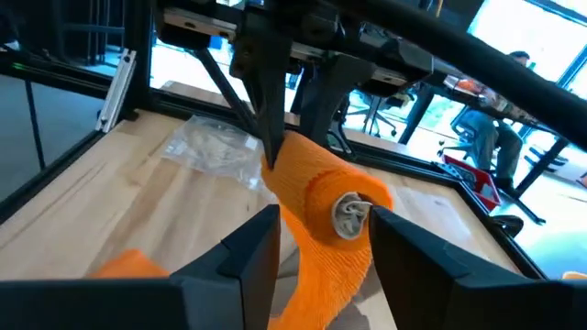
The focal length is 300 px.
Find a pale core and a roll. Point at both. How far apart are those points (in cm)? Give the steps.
Pale core: at (349, 213), depth: about 11.4 cm
Roll: at (326, 187), depth: about 11.3 cm
Gap in the image plane: about 1.3 cm
Depth gap = 11.4 - 11.3 = 0.1 cm
Distance = sqrt(gap in the image plane^2 + depth gap^2) = sqrt(1.3^2 + 0.1^2) = 1.3 cm
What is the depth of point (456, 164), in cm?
257.5
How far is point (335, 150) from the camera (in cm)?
63.7
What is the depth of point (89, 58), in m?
2.215
